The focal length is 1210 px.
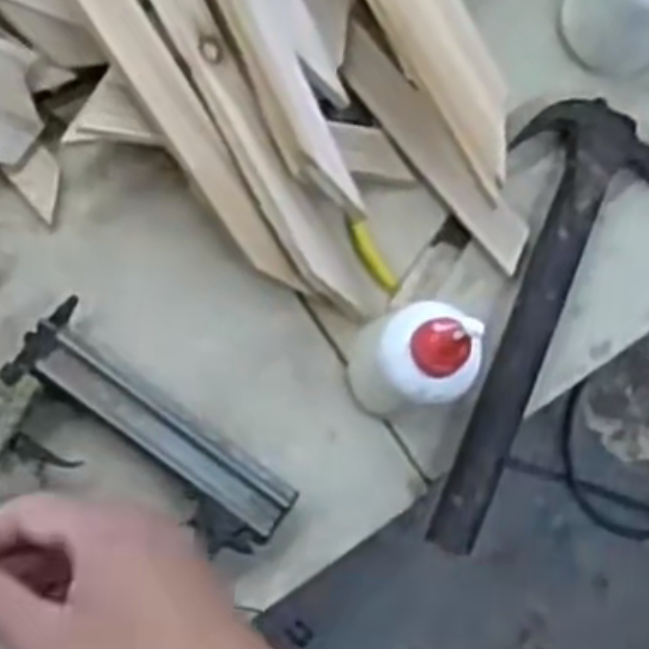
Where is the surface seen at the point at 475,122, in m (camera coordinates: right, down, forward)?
(0.079, -0.105, 0.667)

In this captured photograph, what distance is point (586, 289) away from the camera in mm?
738

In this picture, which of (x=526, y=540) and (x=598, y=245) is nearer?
(x=598, y=245)

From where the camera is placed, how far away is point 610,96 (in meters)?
0.745

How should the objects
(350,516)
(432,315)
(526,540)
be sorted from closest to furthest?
1. (432,315)
2. (350,516)
3. (526,540)

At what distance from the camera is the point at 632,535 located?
141.0 cm

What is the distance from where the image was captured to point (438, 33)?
674 mm

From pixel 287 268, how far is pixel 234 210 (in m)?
0.044

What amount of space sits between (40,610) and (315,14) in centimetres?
40.2

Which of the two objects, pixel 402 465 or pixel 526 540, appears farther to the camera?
pixel 526 540

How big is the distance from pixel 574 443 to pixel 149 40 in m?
0.892

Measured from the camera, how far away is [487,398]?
704 mm

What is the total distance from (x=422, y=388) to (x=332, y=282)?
100 mm

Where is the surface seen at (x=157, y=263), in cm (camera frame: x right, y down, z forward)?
(-9.6, -3.4, 70.5)

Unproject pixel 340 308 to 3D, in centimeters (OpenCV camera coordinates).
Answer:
(0.9, -0.9, 71.7)

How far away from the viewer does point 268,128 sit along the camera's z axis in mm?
663

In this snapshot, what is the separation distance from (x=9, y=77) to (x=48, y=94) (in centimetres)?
3.2

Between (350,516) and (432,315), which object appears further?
(350,516)

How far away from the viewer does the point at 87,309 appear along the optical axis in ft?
2.307

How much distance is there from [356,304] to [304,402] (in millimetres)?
64

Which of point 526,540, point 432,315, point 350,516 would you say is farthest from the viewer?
point 526,540

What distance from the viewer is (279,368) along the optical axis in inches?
27.80

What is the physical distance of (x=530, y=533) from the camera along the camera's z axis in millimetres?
1376
